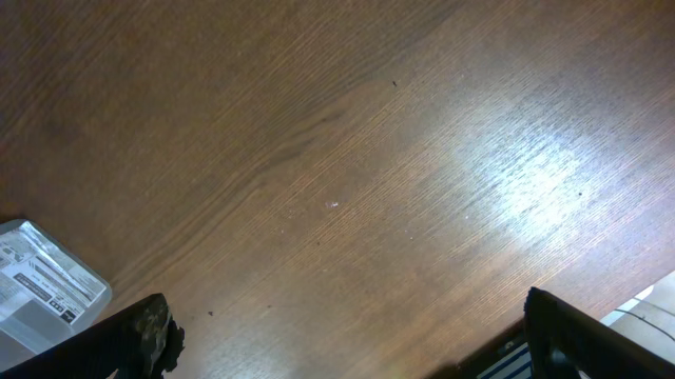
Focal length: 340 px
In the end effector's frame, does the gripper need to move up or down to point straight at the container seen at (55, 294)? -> Down.
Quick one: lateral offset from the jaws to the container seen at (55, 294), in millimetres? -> Left: 231 mm.
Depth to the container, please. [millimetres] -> Approx. 279 mm.
